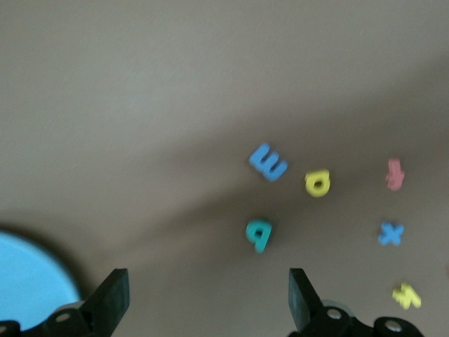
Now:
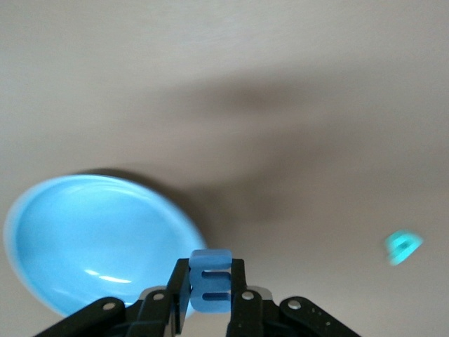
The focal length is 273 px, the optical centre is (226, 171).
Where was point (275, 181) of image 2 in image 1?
[122, 203]
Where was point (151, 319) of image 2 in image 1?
on the gripper
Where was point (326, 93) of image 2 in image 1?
[137, 120]
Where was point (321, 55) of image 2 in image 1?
[122, 92]
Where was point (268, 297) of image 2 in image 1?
on the gripper
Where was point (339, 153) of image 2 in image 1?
[167, 166]
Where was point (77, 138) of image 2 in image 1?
out of view
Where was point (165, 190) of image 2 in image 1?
[26, 233]
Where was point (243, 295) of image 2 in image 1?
on the gripper
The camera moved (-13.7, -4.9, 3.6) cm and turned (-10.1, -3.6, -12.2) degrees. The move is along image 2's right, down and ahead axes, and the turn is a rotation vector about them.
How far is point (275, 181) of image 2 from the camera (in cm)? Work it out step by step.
In image 1: (122, 203)
Lens distortion: small
With the camera's turn undone = (122, 203) rotated by (10.1, 3.6, 12.2) degrees = (142, 134)
Parallax in x = 142 − 275 = -133 px
Pixels from centre = 142 − 226 = -84 px
Depth = (focal length × move right − pixels from centre × move ahead) / parallax = (273 × (-13.7) − (-84) × 3.6) / (-133) = (-3740.1 − (-302.4)) / (-133) = -3437.7 / (-133) = 25.8 cm
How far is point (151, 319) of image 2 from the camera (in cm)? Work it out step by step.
In image 1: it moves with the camera, so can't triangulate
Depth by eye ≈ 9.7 cm
